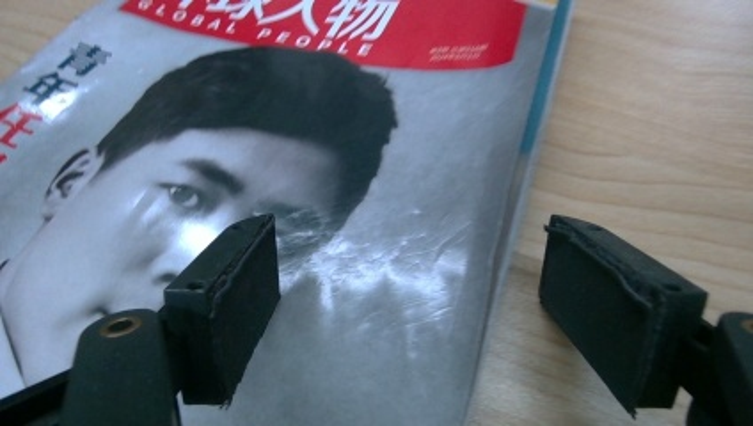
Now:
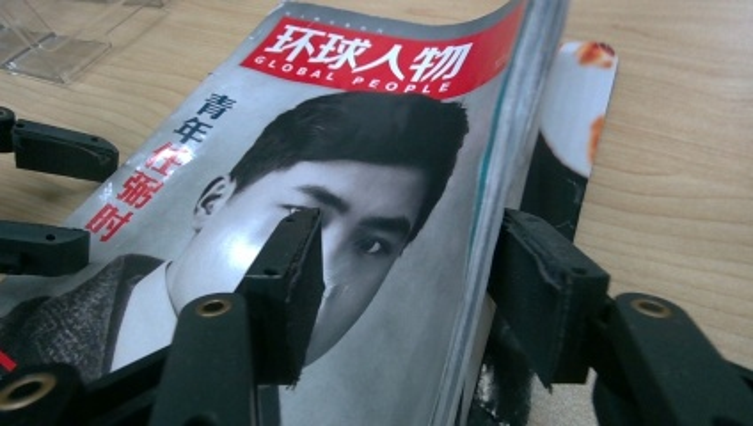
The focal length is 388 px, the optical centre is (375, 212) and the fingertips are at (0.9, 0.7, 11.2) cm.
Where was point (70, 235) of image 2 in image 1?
out of view
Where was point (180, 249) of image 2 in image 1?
[21, 243]
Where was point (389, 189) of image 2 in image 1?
[294, 167]
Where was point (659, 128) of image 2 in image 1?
[611, 102]
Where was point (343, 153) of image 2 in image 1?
[240, 120]
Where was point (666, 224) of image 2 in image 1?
[614, 214]
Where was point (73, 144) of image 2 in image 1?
out of view
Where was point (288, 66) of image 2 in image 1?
[181, 14]
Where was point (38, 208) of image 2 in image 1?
out of view
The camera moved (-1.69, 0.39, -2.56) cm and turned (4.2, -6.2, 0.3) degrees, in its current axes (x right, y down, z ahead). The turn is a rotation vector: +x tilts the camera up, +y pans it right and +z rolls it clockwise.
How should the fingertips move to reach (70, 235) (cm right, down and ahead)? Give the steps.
Same point in image 1: out of view, so can't triangulate
Depth ≈ 14.9 cm
Right of the camera ≈ -11.9 cm
Down from the camera ≈ 0.9 cm
From the fingertips = (right, down, depth) - fingertips = (-11.9, 0.9, 14.9) - (0.9, 0.7, 11.2) = (-12.8, 0.2, 3.7) cm
Is that point where the fingertips would close? no
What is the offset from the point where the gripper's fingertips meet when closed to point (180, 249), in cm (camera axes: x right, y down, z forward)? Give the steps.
Same point in image 1: (21, 243)
Lens distortion: small
Corrected for the turn = (21, 243) rotated by (-4.2, 6.2, -0.3) degrees = (89, 270)
Shift in x = 89 - 180 = -91 px
Pixels from centre = 89 - 375 = -286 px
Depth = (focal length · move right - pixels from centre · move ahead) / shift = (388 · (-1.69) - (-286) · (-2.56)) / (-91) = (-655.72 - 732.16) / (-91) = -1387.88 / (-91) = 15.3 cm
Right of the camera = (x - centre x) · depth / focal length = (180 - 375) · 15.3 / 388 = -7.7 cm
Down from the camera = (y - centre y) · depth / focal length = (249 - 212) · 15.3 / 388 = 1.5 cm
From the fingertips = (right, down, depth) - fingertips = (-7.7, 1.5, 15.3) - (0.9, 0.7, 11.2) = (-8.6, 0.8, 4.1) cm
Is that point where the fingertips would close? no
